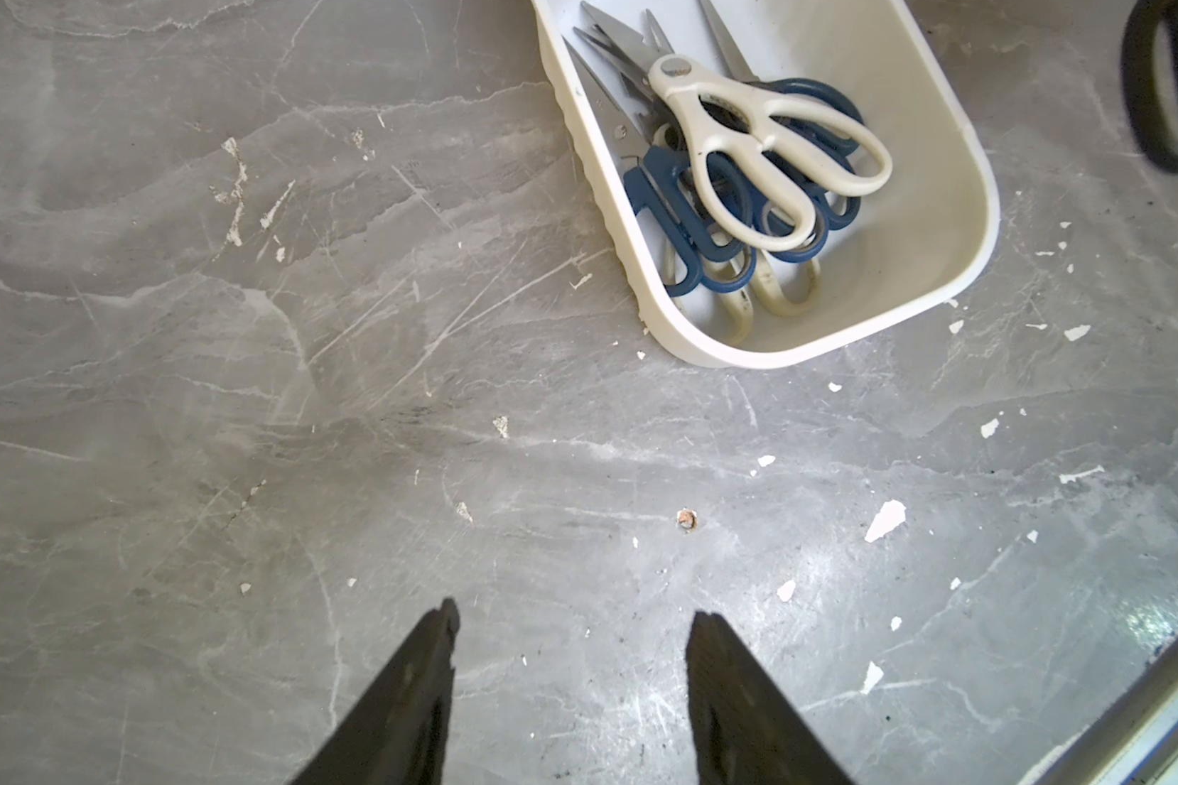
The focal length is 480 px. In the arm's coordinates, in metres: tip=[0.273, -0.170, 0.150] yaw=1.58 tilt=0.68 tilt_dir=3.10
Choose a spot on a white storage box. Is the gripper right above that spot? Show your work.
White storage box: pixel (814, 14)
Spot straight below the gripper: (552, 544)
Offset right in the image ≈ 0.148 m
Offset up in the image ≈ 0.268 m
Image right, in the arm's axes = (cos(yaw), sin(yaw)) = (cos(1.58), sin(1.58)) = (-0.009, 1.000)
Image up, in the arm's axes = (-sin(yaw), cos(yaw)) = (-1.000, -0.009)
Move = offset right * image right + offset up * image up = 0.148 * (-0.009, 1.000) + 0.268 * (-1.000, -0.009) = (-0.269, 0.146) m
Goal = tip + move = (0.273, -0.170) + (-0.269, 0.146) = (0.004, -0.024) m
Length of the move = sqrt((-0.269)^2 + 0.146^2) = 0.306 m
Lined up (within 0.02 m)? 0.306 >= 0.02, so no
